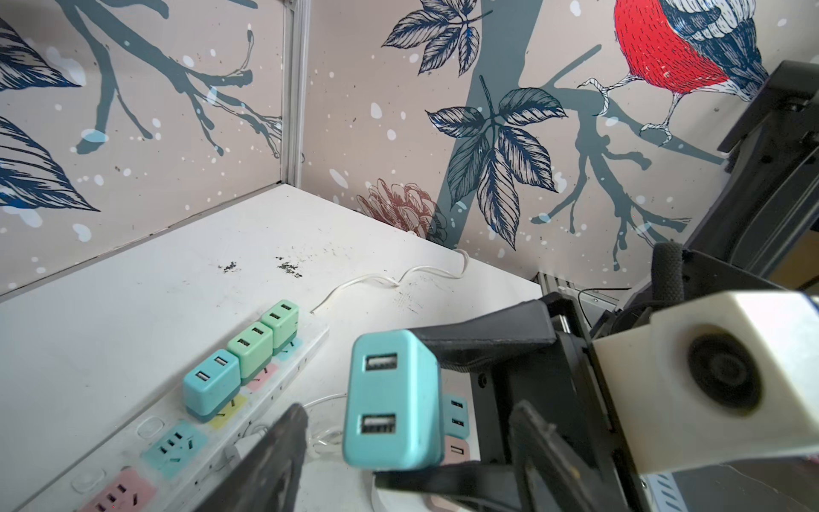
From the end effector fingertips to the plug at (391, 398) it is 0.7 cm.
